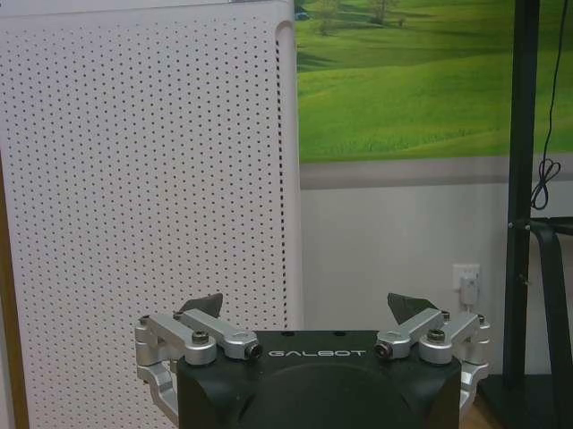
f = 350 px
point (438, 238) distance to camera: 112.0cm
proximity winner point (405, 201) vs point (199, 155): Point (199, 155)
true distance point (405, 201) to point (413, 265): 21.0cm
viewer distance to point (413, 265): 113.5cm
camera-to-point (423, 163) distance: 109.8cm
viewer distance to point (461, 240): 111.5cm
